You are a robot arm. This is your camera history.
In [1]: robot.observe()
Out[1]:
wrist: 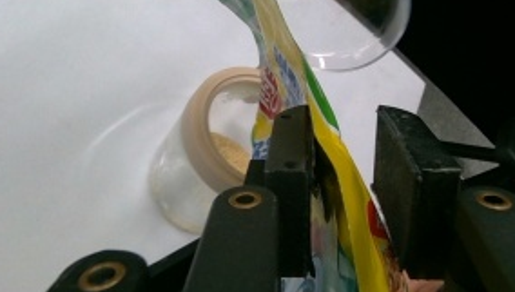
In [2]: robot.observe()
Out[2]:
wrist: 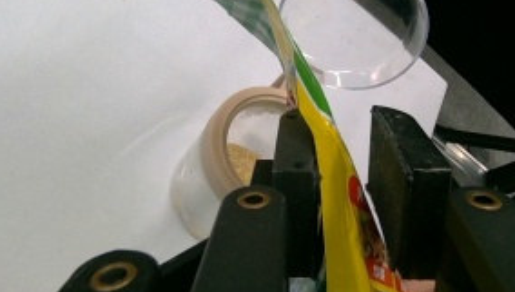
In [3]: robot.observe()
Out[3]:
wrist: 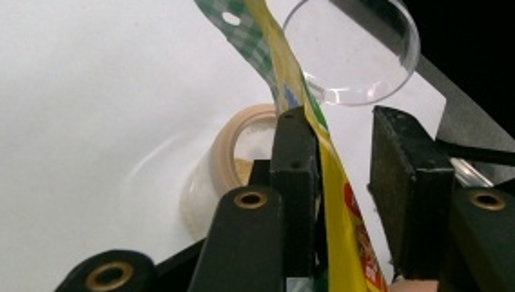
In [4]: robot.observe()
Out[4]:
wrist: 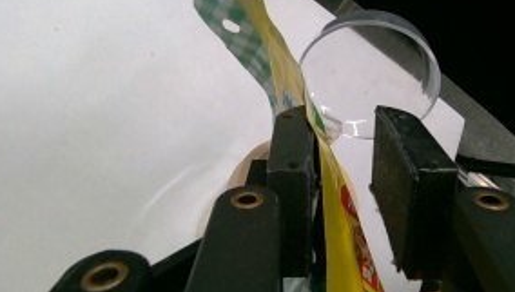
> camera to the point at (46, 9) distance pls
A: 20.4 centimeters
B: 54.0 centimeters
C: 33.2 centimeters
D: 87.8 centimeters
C
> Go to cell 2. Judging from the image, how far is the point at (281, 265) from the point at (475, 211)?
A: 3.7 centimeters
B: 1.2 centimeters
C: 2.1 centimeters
A
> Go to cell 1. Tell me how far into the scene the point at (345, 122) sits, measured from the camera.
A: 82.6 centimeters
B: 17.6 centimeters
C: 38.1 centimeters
C
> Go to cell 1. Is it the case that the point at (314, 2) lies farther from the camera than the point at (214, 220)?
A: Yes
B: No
A
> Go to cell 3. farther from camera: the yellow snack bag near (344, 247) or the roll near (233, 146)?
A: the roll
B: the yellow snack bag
A
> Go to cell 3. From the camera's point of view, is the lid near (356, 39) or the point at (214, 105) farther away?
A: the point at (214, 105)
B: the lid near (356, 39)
A
